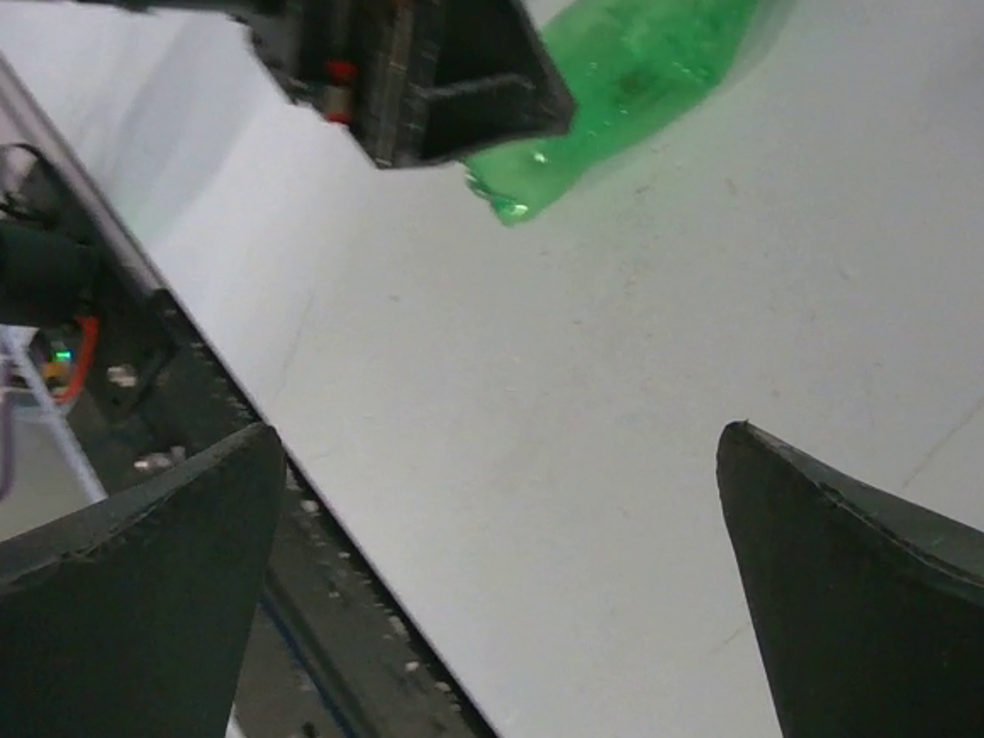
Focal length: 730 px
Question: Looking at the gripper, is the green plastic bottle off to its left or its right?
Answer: Measured against the claw, the green plastic bottle lies right.

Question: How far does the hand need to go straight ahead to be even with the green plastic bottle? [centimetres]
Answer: The axial distance from the jaws to the green plastic bottle is 19.9 cm.

